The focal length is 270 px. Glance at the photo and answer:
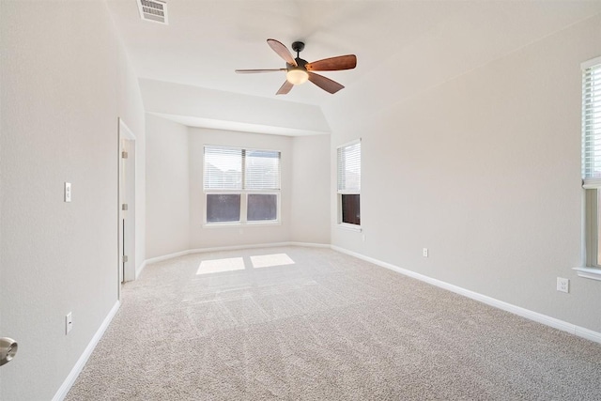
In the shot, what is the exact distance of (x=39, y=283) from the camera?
4.46 ft

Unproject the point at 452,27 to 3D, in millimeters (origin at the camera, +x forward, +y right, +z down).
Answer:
(2719, 1556, -1773)

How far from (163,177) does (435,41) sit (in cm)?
459

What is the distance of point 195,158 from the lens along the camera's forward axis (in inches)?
214

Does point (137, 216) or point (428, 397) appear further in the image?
point (137, 216)

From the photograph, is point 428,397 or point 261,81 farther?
point 261,81

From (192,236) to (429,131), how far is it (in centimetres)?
468

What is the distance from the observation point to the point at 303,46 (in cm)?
316

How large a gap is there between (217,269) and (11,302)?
319cm

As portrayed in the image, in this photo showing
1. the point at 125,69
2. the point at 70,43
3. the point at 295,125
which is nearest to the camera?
the point at 70,43

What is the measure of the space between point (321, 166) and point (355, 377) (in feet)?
15.3

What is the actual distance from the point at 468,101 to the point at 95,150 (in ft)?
12.3

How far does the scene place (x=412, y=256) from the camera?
12.5 feet

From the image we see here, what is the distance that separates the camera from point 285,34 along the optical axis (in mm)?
2957

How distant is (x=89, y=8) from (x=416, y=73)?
3.42 m

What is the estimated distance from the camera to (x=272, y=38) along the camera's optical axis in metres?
3.01

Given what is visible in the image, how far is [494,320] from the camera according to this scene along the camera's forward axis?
2.47 metres

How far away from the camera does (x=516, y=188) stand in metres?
2.61

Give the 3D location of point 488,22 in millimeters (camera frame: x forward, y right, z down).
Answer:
(2484, 1765, -1673)

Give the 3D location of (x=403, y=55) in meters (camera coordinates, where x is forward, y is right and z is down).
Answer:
(3.35, 1.30, -1.83)

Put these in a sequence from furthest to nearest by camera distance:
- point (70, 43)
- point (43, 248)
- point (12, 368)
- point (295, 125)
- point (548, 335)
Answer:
point (295, 125) > point (548, 335) > point (70, 43) > point (43, 248) > point (12, 368)

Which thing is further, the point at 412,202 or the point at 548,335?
the point at 412,202

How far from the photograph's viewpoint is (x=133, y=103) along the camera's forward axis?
11.8 feet
